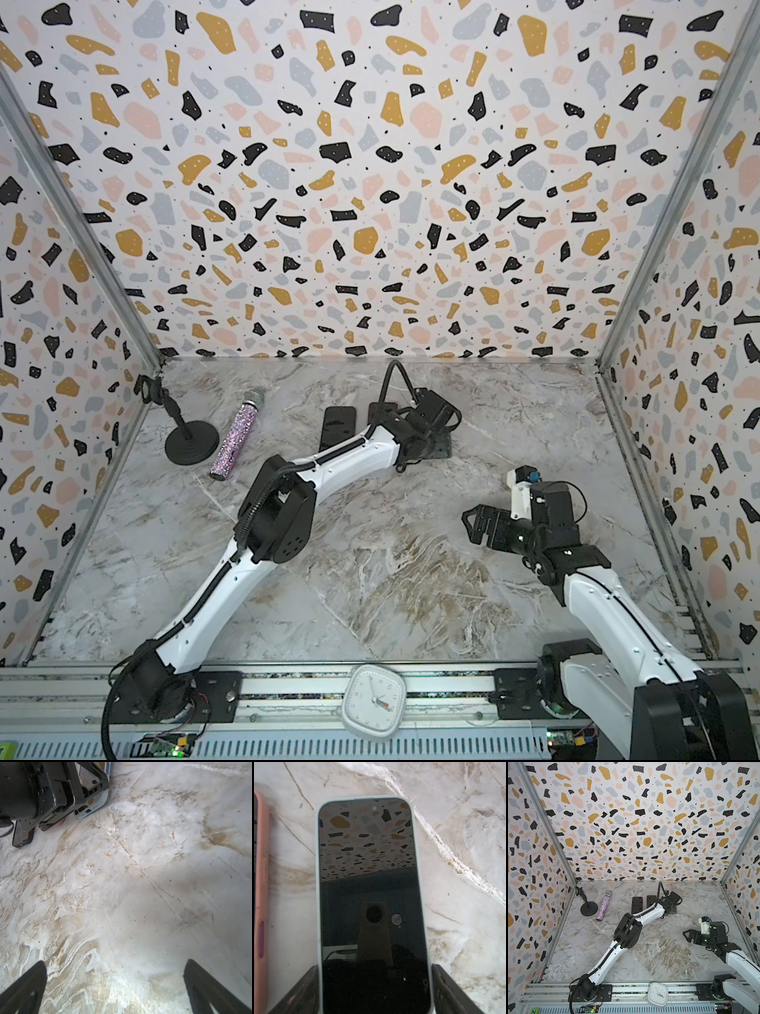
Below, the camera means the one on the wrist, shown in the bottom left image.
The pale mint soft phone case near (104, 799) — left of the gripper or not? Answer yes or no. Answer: yes
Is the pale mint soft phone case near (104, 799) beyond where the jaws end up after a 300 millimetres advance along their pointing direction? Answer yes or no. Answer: no
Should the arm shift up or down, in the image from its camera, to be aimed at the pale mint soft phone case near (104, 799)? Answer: up
